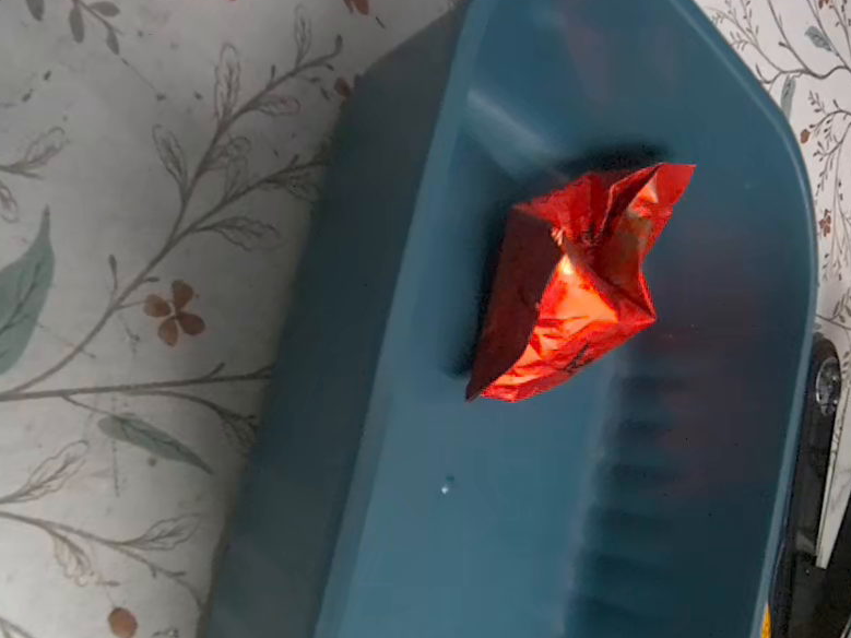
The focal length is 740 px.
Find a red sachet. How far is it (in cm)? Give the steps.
Position in the image: (571, 305)
Endpoints: (550, 388), (606, 171)
Span in the image = √((606 − 550)² + (388 − 171)²) = 224 px
True span ≈ 6.5 cm
Depth = focal length × true span ÷ span in the image = 740 × 6.5 ÷ 224 = 21.5 cm
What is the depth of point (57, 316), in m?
0.158
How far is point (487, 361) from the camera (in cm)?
22.0
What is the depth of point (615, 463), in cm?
26.7
